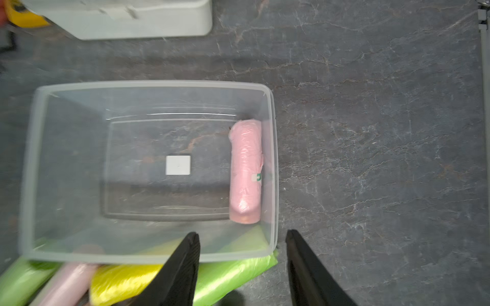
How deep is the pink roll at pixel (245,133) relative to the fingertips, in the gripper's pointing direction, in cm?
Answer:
17.3 centimetres
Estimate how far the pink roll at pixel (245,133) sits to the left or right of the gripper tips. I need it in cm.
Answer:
right 0.5 centimetres
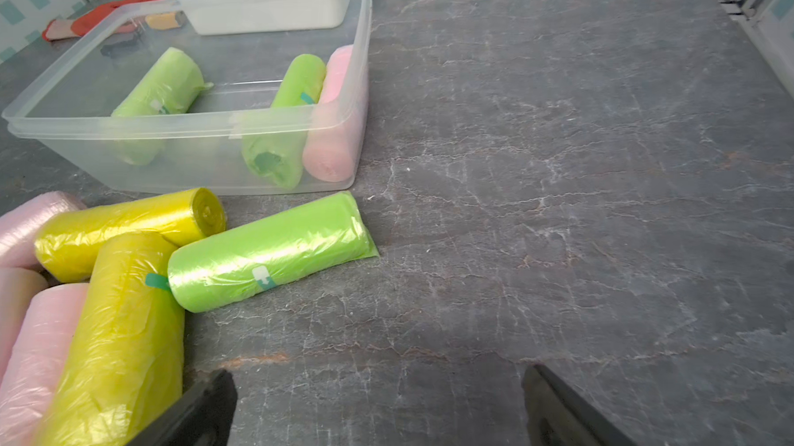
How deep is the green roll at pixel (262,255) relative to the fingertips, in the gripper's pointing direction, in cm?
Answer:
11.9 centimetres
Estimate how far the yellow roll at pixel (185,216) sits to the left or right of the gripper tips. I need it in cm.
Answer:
left 15.3 centimetres
